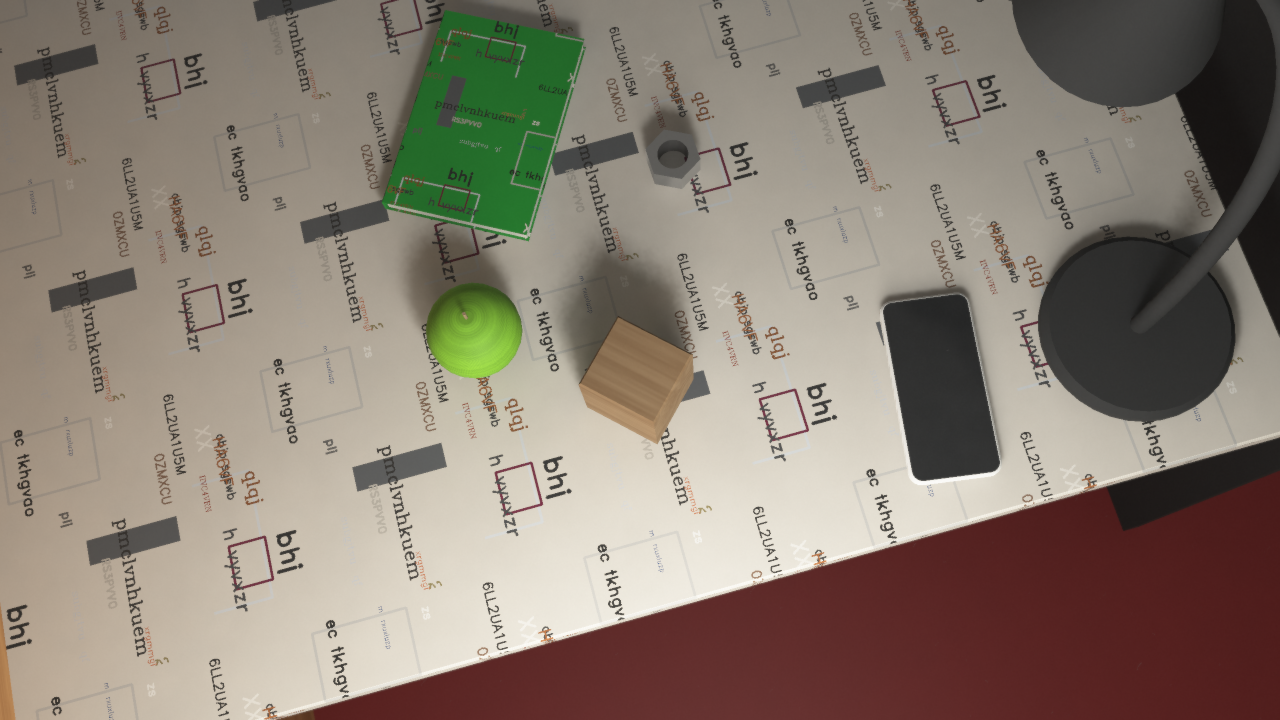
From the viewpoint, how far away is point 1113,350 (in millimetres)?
931

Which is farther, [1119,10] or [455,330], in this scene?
[455,330]

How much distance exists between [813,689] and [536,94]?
35.95 inches

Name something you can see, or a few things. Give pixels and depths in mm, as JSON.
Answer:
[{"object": "book", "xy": [485, 125], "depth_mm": 1007}, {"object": "block", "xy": [637, 379], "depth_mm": 885}]

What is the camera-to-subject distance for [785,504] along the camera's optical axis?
93.1 cm

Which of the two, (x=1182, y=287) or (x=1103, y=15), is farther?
(x=1182, y=287)

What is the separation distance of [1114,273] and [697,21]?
1.272ft

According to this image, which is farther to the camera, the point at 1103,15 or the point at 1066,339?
the point at 1066,339

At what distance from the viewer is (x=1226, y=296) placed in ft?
3.138

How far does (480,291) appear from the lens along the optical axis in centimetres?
92.4

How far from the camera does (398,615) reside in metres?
0.923

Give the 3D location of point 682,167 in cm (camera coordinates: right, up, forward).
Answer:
(3.3, 15.0, 98.3)

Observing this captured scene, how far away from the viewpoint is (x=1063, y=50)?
0.725m

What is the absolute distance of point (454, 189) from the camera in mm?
994

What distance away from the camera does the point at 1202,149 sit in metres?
1.169

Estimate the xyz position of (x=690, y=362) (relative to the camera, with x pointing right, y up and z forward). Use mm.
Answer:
(36, -2, 898)

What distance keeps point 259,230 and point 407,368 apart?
17.1 cm

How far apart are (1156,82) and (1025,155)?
0.266m
